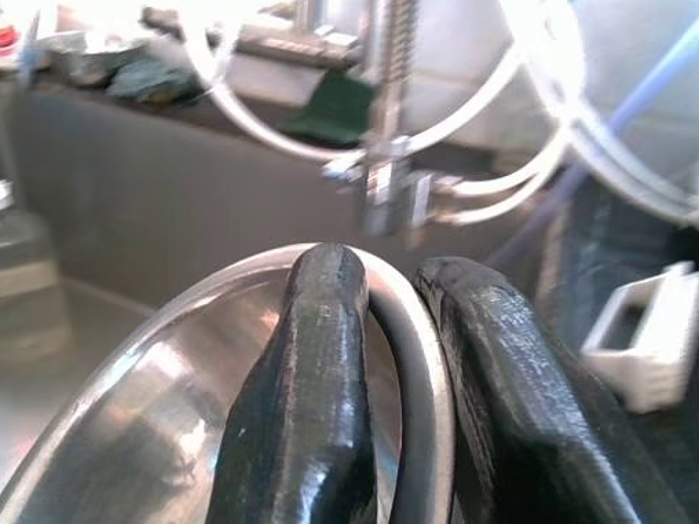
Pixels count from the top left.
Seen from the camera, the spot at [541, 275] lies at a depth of 28.9 cm.
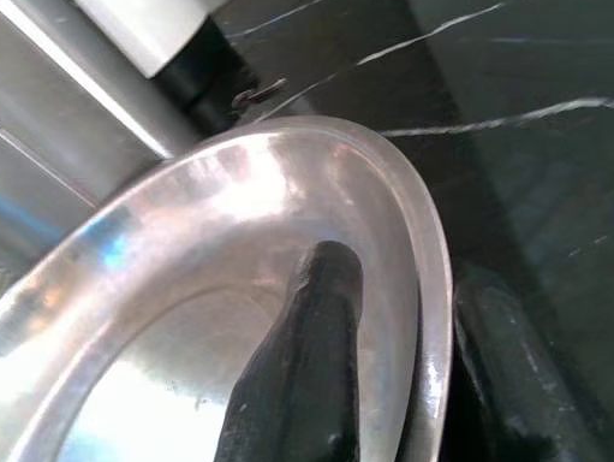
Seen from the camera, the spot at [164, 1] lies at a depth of 30.0 cm.
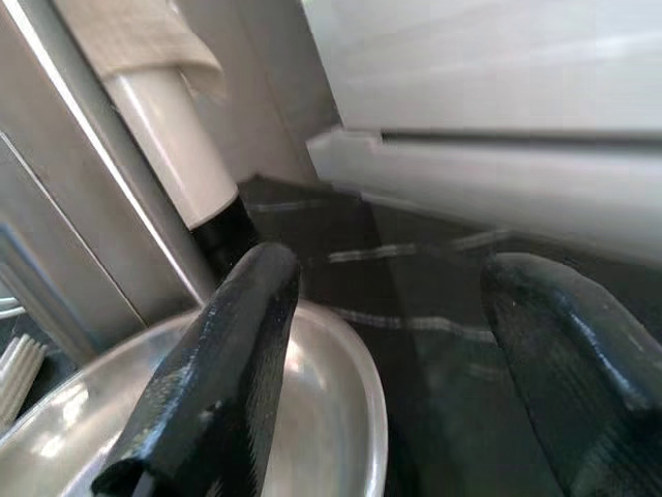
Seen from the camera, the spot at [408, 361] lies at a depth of 19.9 cm.
